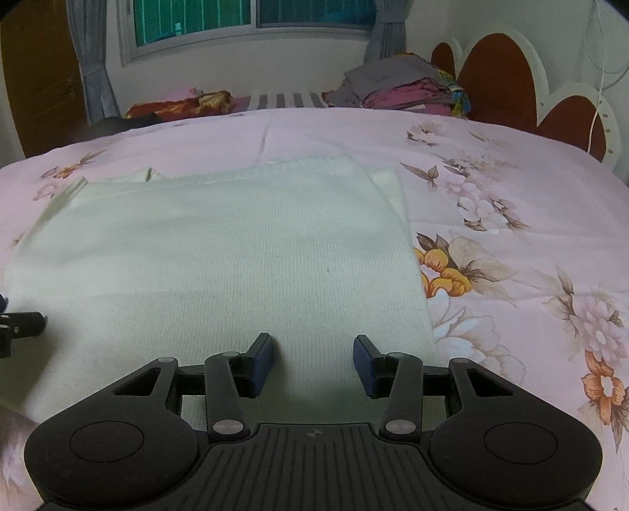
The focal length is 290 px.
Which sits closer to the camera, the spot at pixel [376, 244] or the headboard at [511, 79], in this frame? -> I'd say the spot at pixel [376, 244].
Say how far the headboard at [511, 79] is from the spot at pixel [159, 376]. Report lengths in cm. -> I'd say 146.3 cm.
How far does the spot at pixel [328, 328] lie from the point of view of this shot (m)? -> About 0.152 m.
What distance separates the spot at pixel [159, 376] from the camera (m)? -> Looks like 0.072 m.
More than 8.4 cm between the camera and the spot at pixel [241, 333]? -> Yes
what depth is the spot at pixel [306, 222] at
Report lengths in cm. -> It's roughly 22.1 cm from the lens.
